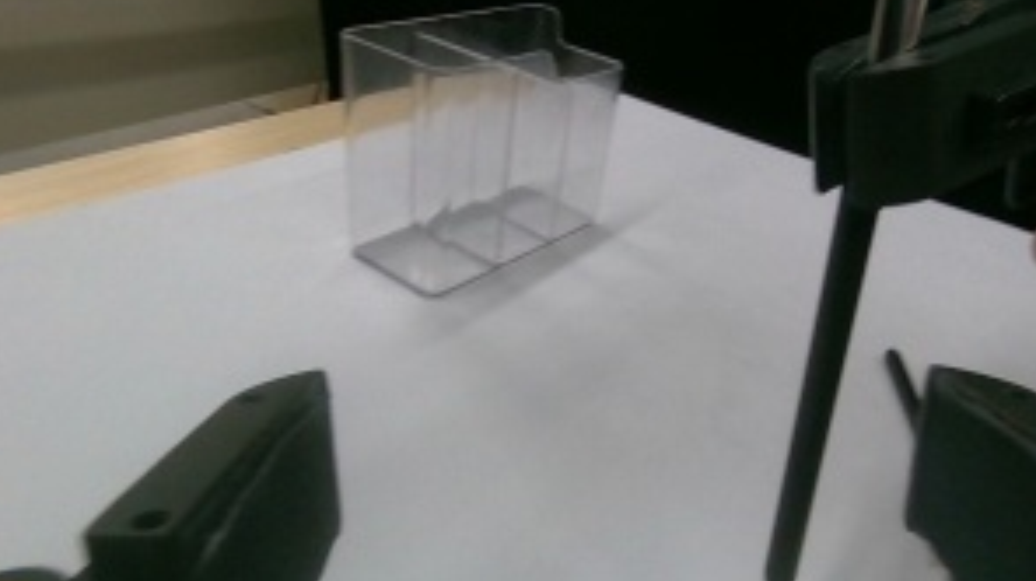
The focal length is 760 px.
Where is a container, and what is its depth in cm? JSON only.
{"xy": [484, 145], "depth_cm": 31.2}
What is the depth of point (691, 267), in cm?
38.9
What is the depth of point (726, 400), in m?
0.30
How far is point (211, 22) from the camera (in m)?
1.49
